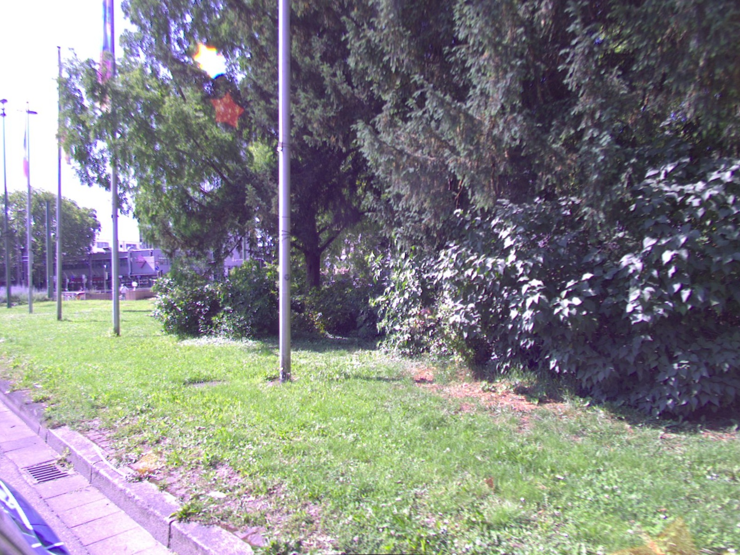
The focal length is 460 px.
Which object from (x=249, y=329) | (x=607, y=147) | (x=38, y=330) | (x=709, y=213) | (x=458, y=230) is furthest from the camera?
(x=38, y=330)

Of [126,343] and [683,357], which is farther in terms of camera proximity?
[126,343]

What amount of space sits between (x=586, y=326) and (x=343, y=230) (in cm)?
851

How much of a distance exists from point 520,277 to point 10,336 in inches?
604

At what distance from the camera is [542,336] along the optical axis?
4.61 metres

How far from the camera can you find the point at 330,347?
9.80 m

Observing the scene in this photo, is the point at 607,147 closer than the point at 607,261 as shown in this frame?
Yes

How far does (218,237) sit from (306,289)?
6095 millimetres

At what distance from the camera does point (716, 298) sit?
3394 mm

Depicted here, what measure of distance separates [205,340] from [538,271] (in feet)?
28.2

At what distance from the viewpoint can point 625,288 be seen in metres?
3.94

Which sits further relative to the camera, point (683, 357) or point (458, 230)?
point (458, 230)

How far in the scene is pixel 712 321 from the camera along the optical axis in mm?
3718

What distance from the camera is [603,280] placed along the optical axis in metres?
4.13

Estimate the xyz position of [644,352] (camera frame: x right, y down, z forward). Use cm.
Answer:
(229, 61, 380)

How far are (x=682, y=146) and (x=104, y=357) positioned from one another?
30.2ft

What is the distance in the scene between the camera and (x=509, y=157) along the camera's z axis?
13.8 ft

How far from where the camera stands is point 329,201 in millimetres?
11557

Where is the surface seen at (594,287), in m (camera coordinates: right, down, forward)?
(1.92, 0.09, 3.91)

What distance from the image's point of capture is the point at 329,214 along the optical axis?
1143cm

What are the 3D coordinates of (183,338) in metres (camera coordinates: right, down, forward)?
(-4.47, 1.42, 11.22)

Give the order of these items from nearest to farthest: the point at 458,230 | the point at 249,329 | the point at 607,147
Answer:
1. the point at 607,147
2. the point at 458,230
3. the point at 249,329

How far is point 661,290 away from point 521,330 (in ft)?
4.67
